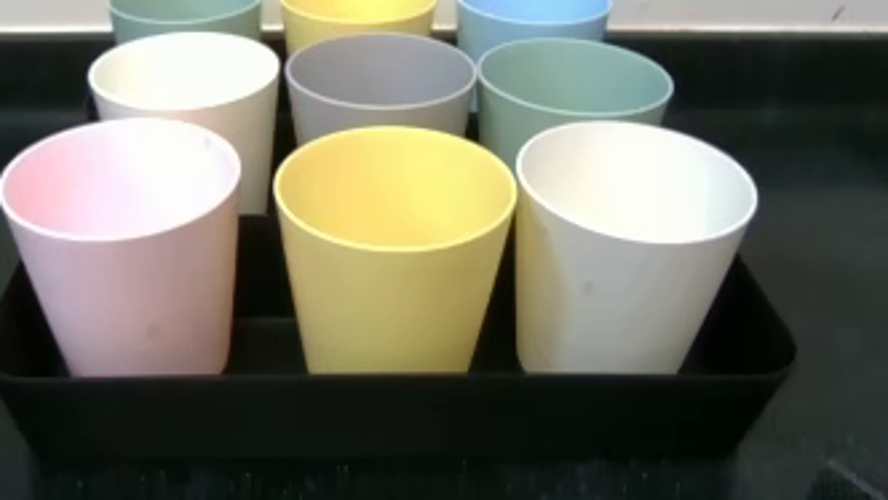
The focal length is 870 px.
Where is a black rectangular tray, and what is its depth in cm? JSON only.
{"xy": [263, 410], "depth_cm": 27.1}
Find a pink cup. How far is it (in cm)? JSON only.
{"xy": [121, 188], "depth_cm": 30.6}
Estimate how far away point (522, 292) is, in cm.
28.6
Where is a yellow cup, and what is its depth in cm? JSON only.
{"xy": [394, 196], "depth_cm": 29.8}
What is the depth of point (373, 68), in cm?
37.1
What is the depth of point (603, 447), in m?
0.29
